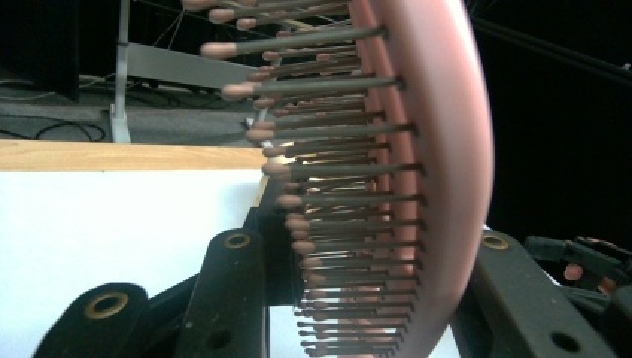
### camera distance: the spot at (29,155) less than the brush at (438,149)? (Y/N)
N.

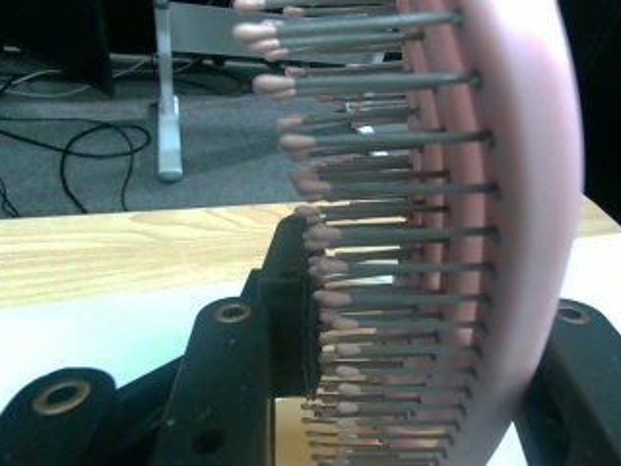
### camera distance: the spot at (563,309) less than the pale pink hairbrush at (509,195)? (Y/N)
N.

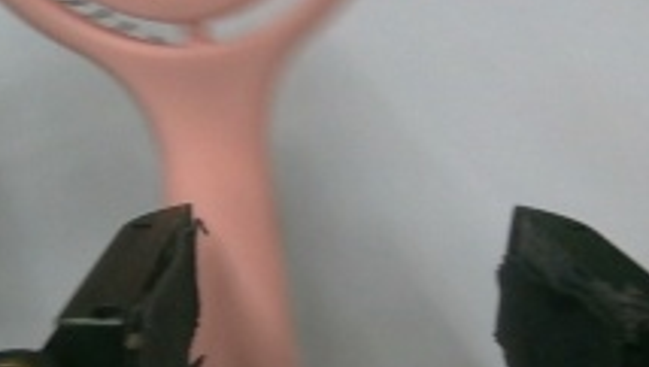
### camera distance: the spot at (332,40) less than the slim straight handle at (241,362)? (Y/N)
N.

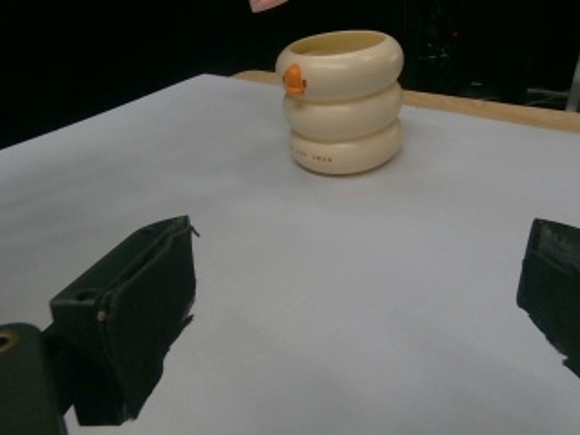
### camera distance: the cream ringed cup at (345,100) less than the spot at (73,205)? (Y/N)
Y.

